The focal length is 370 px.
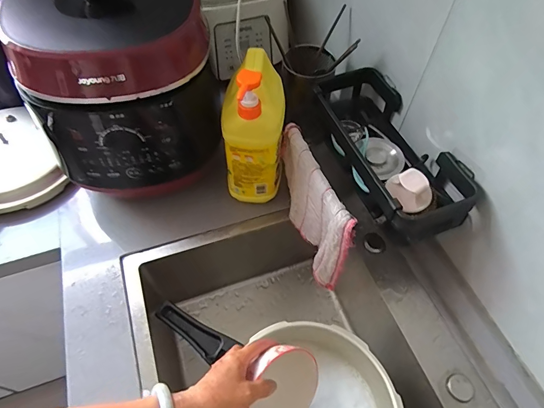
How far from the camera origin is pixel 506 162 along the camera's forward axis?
44.2cm

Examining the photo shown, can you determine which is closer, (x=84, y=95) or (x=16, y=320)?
(x=84, y=95)

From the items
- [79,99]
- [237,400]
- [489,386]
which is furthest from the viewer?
[489,386]

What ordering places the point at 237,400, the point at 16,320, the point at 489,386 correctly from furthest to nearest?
1. the point at 16,320
2. the point at 489,386
3. the point at 237,400

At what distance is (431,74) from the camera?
512 mm

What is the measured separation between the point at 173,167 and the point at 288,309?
386mm

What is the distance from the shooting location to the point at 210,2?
727 millimetres

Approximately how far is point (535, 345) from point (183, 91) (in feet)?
1.85

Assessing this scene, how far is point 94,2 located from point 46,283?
1.923 ft

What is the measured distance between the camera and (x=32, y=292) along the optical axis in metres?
0.79

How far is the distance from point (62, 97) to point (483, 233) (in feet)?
1.88

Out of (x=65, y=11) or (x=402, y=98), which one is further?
(x=402, y=98)

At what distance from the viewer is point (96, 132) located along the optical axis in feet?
1.64

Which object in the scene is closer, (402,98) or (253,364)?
(253,364)

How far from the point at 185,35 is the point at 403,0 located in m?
0.32

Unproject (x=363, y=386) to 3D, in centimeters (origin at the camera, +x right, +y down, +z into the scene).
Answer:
(15.3, 30.5, 61.8)

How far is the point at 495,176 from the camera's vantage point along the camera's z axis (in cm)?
46.1

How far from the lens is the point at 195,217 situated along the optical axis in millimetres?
698

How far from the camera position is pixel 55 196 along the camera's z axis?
0.67m

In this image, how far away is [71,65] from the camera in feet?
1.44

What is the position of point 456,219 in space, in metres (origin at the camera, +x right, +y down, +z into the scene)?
(0.243, 0.020, 0.483)

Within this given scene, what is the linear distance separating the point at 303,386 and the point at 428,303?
24.2cm

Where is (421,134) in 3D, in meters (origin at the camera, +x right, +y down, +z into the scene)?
(0.231, -0.106, 0.566)
